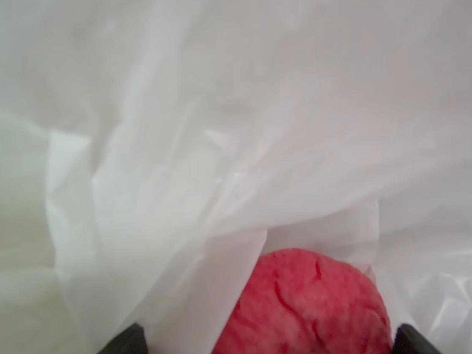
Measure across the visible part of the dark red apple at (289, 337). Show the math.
Real size ≈ 5.6 cm
Edge pixels: (219, 337), (390, 337)
Size in pixels = 390 − 219 = 171 px
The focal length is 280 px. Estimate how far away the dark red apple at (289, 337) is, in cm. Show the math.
Distance from the camera = focal length × real size / size in pixels = 280 × 5.6 / 171 = 9.2 cm
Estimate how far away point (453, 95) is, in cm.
15.6
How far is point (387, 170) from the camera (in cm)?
15.0
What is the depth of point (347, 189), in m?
0.150
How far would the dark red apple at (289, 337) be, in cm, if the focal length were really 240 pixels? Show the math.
Distance from the camera = focal length × real size / size in pixels = 240 × 5.6 / 171 = 7.9 cm
